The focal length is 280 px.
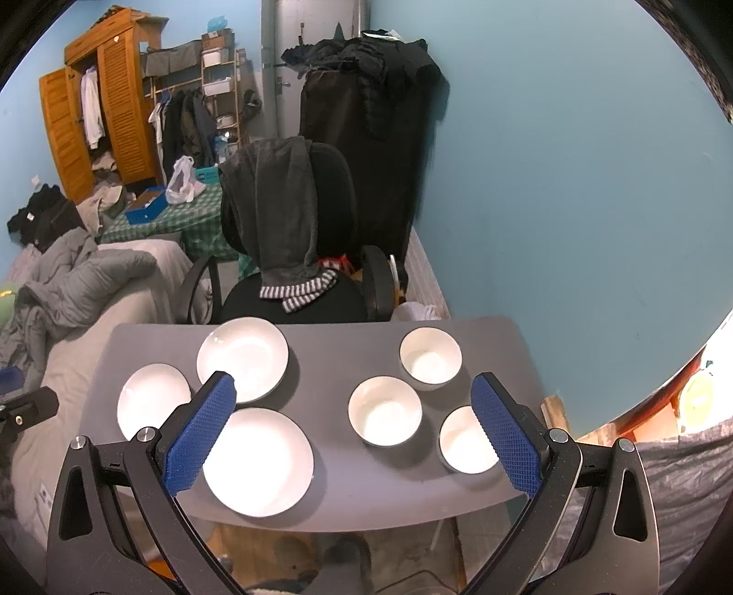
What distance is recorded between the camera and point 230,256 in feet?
5.00

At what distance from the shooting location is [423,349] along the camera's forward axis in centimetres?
47.6

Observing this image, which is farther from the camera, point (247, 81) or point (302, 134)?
point (247, 81)

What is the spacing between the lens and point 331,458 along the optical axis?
1.223ft

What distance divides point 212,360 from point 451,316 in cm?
70.5

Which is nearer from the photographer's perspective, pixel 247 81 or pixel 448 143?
pixel 448 143

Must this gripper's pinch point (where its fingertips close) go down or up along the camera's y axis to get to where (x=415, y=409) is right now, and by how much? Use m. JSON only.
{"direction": "down", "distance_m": 0.129}

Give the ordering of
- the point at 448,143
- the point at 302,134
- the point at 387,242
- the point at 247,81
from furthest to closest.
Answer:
the point at 247,81, the point at 387,242, the point at 302,134, the point at 448,143

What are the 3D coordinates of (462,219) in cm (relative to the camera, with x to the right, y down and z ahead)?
(31.0, -21.5, 73.4)

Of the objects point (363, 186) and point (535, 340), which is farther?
point (363, 186)

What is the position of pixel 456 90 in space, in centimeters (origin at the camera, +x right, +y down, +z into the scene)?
(29.7, -58.4, 61.3)

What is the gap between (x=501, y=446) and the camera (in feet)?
0.25

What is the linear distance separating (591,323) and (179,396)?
26.91 inches

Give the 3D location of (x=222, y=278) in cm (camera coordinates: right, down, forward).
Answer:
(-71.2, -9.4, 145.2)

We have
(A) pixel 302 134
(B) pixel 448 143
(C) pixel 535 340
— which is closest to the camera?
(C) pixel 535 340

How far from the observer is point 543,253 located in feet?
1.41

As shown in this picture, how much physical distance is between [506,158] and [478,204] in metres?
0.17

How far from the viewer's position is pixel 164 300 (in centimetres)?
98.3

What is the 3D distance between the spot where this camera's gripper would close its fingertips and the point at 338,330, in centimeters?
40.4

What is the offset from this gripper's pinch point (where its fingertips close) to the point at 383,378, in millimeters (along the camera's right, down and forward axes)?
(46, 86, 282)

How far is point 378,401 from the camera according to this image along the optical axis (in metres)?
0.41

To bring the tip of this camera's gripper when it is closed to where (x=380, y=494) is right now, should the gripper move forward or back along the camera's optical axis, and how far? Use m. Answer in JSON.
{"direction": "forward", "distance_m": 0.207}

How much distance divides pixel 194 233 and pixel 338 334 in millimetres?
1266

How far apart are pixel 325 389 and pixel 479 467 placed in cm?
27.6

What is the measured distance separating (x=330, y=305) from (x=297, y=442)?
1.637ft

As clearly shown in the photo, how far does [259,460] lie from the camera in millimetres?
361

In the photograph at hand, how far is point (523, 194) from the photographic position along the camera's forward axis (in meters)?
0.46
